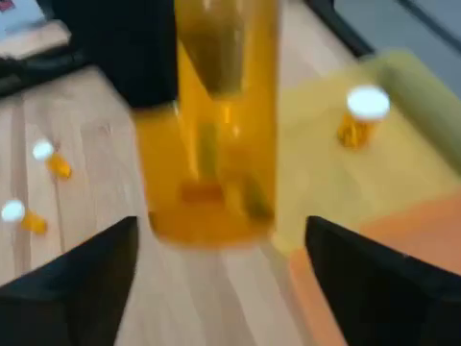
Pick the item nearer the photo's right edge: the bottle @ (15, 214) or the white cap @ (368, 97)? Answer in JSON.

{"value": "the white cap"}

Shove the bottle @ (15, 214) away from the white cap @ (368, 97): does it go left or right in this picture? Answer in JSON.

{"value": "left"}

